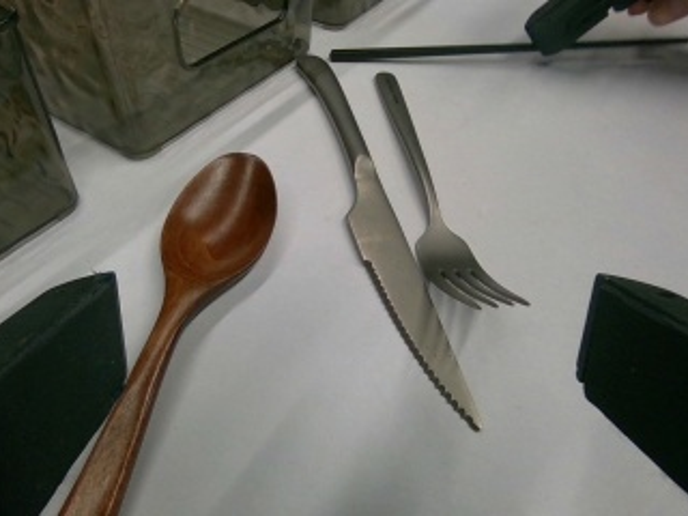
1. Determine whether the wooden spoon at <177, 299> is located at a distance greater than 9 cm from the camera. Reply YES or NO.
YES
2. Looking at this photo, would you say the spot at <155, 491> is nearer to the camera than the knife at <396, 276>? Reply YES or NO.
YES
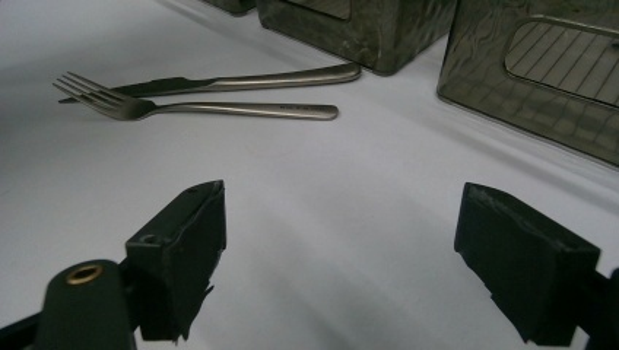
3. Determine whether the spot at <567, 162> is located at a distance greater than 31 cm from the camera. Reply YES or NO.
NO
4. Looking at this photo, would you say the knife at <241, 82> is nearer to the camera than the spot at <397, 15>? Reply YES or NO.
NO
